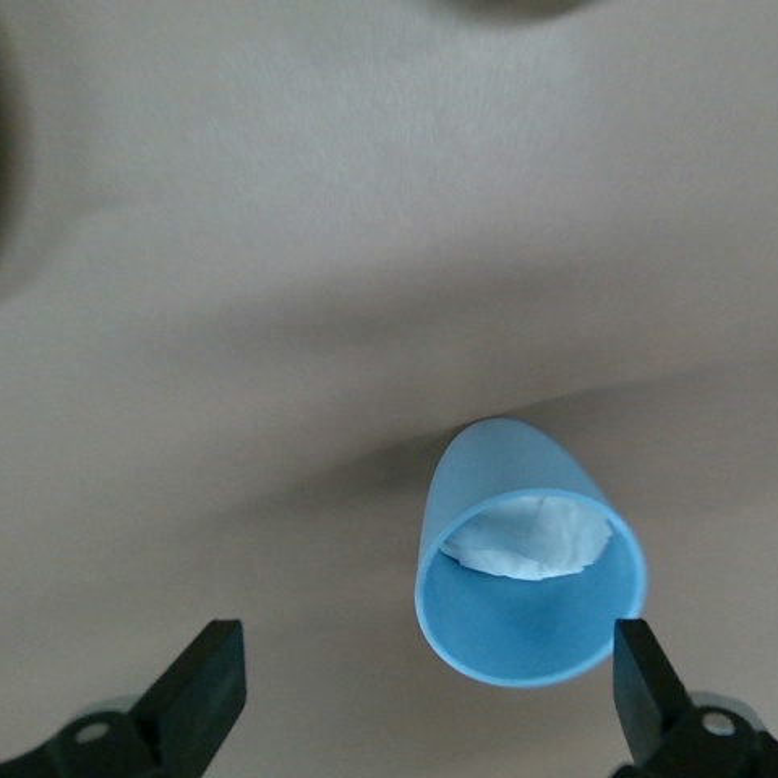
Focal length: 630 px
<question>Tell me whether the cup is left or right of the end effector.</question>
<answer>right</answer>
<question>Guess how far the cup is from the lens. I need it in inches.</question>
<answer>9.9</answer>
